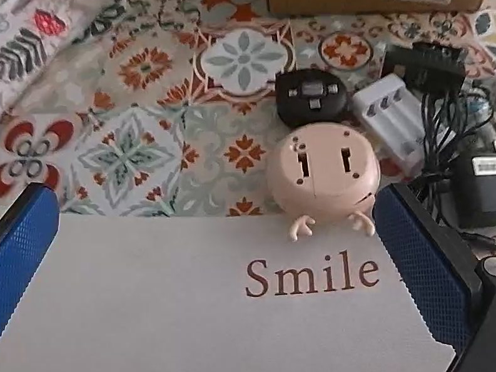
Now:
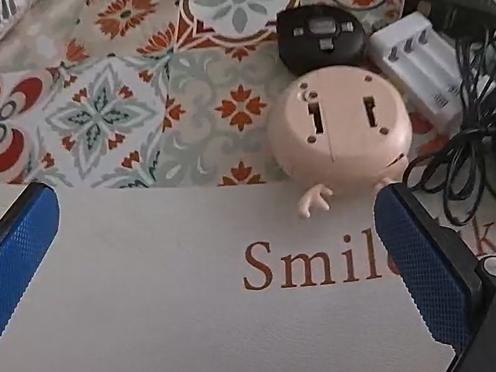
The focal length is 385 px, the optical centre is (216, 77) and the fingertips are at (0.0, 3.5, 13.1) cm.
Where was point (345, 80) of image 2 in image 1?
[328, 134]
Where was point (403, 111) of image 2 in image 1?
[373, 160]
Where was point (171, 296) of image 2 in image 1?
[186, 302]
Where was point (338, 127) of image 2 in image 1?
[320, 171]
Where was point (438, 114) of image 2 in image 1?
[404, 160]
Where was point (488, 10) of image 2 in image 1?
[455, 71]
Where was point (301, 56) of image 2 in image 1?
[294, 114]
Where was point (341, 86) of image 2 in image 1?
[324, 139]
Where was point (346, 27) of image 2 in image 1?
[331, 89]
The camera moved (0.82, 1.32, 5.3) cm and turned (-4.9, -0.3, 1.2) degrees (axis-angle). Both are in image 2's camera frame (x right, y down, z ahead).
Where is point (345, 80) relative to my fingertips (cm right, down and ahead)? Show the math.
Match in image 1: (328, 134)
Lens distortion: too large to triangulate
Depth by eye ≈ 18.6 cm
Right of the camera ≈ 6.5 cm
Down from the camera ≈ 0.1 cm
From the fingertips = (right, down, depth) - fingertips = (6.5, 0.1, 18.6) - (0.0, 3.5, 13.1) = (6.5, -3.4, 5.5) cm
Would the fingertips close on that exact spot? no
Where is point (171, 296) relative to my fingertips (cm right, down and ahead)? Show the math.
Match in image 1: (186, 302)
Lens distortion: too large to triangulate
Depth by eye ≈ 16.4 cm
Right of the camera ≈ -2.2 cm
Down from the camera ≈ 10.6 cm
From the fingertips = (right, down, depth) - fingertips = (-2.2, 10.6, 16.4) - (0.0, 3.5, 13.1) = (-2.2, 7.1, 3.3) cm
Would the fingertips close on that exact spot? no
